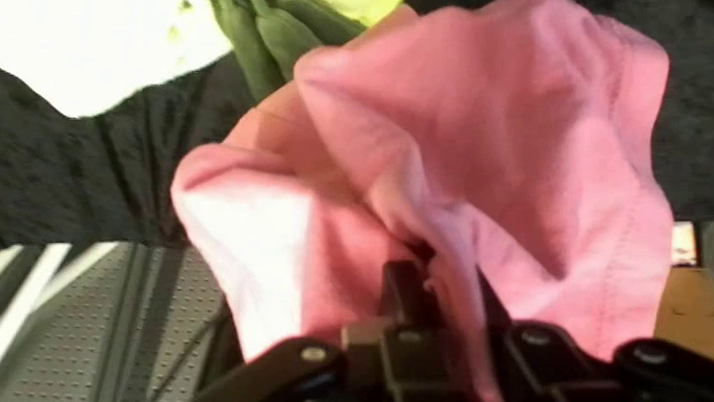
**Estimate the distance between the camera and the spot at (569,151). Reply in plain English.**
About 0.183 meters from the camera.

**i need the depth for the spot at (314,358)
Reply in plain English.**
It's about 0.117 meters away.

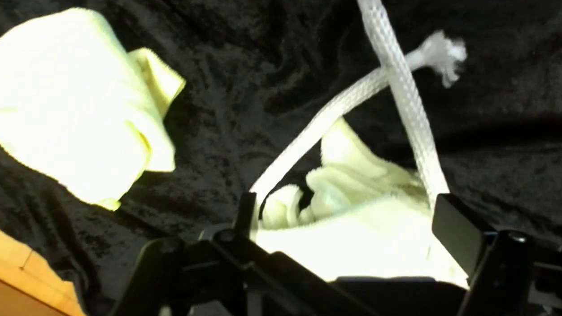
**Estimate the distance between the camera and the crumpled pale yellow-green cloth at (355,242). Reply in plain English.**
About 0.216 meters from the camera.

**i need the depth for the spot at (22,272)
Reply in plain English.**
It's about 0.401 meters away.

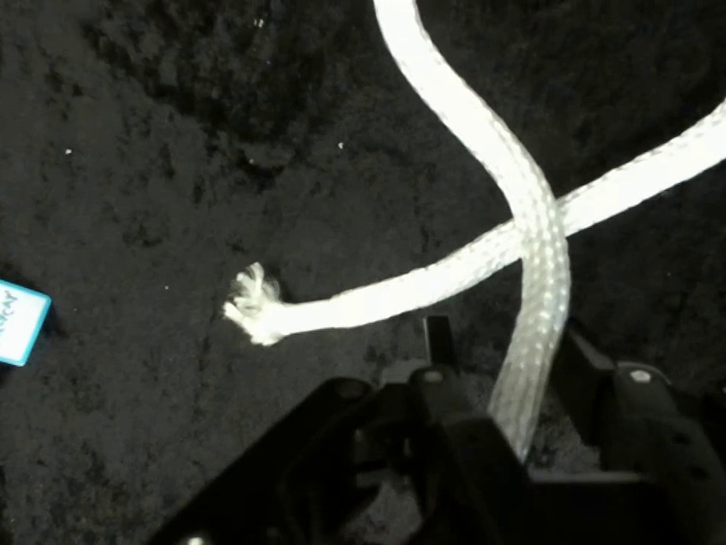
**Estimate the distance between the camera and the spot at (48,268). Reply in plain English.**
About 0.259 meters from the camera.

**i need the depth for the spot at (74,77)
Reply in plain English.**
It's about 0.236 meters away.

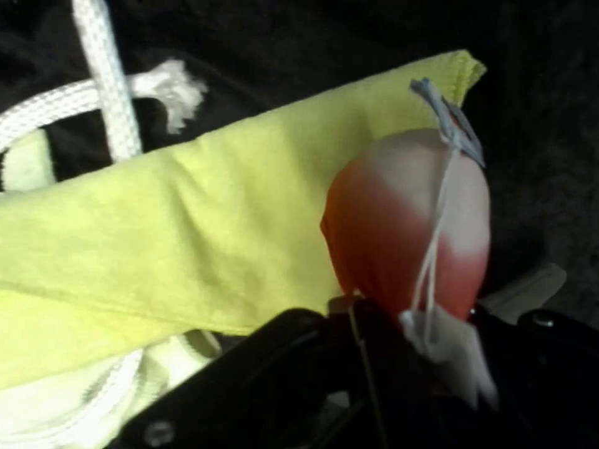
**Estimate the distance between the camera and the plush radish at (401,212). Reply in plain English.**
About 0.123 meters from the camera.

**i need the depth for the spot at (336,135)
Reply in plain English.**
It's about 0.202 meters away.

